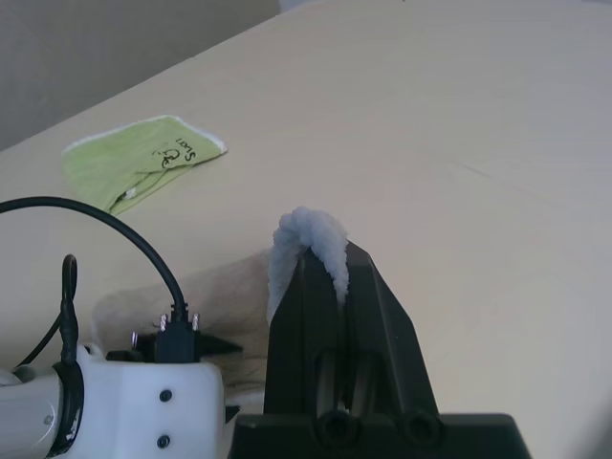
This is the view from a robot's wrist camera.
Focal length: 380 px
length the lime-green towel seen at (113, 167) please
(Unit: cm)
16.3
